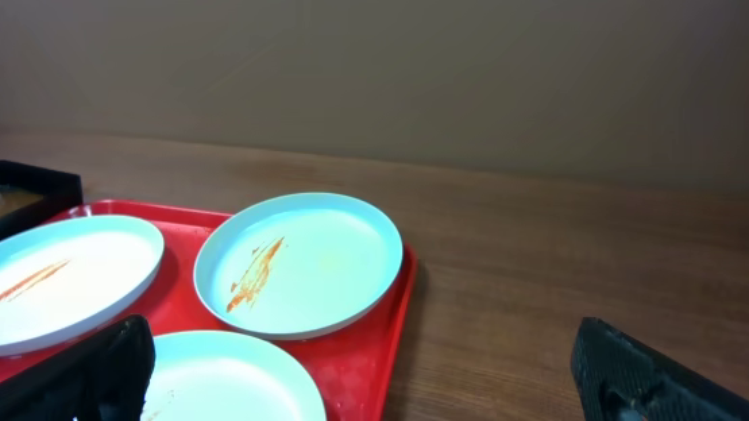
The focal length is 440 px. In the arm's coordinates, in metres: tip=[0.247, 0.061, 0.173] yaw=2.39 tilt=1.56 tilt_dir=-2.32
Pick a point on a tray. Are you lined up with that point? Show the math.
Tray: pixel (381, 354)
Where the gripper would land, going straight down: below the picture
Error right in the picture ≈ 0.010 m
Error up in the picture ≈ 0.162 m
Picture right, in the arm's axes = (cos(yaw), sin(yaw)) = (cos(2.39), sin(2.39)) = (-0.731, 0.683)
Picture up, in the arm's axes = (-sin(yaw), cos(yaw)) = (-0.683, -0.731)
Move = error right × picture right + error up × picture up = 0.010 × (-0.731, 0.683) + 0.162 × (-0.683, -0.731) = (-0.118, -0.112) m
Target = tip + move = (0.247, 0.061) + (-0.118, -0.112) = (0.129, -0.051) m
Distance to move = √((-0.118)² + (-0.112)²) = 0.163 m
Lined up (within 0.02 m)? 0.163 ≥ 0.02, so no
